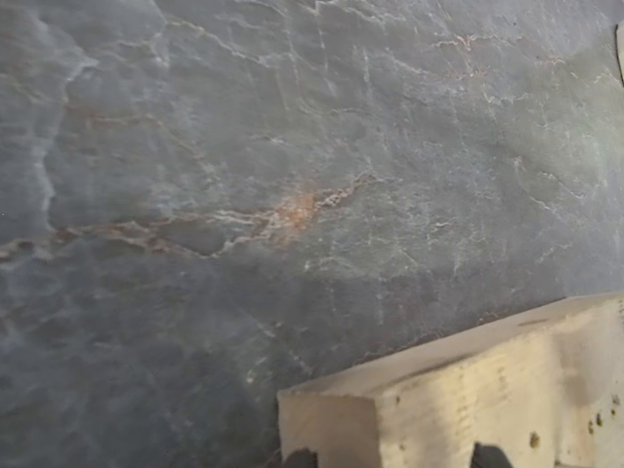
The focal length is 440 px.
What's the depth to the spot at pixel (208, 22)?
roughly 13.4 centimeters
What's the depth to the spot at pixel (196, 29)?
roughly 13.1 centimeters
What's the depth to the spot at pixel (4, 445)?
roughly 9.2 centimeters
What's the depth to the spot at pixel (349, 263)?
roughly 14.7 centimeters
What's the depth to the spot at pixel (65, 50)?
roughly 11.0 centimeters
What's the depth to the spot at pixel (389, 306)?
roughly 15.4 centimeters
